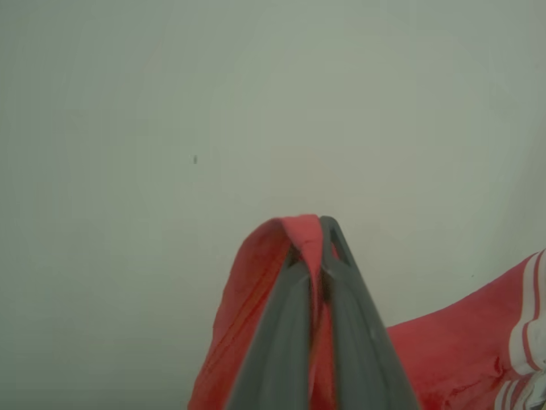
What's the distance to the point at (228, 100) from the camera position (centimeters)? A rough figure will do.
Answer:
30
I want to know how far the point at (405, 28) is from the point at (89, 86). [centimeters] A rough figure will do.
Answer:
37
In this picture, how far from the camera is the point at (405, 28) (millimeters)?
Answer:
342
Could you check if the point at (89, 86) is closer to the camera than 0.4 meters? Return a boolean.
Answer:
True
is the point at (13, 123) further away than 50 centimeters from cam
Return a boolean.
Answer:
False
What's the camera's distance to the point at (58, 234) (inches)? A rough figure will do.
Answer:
11
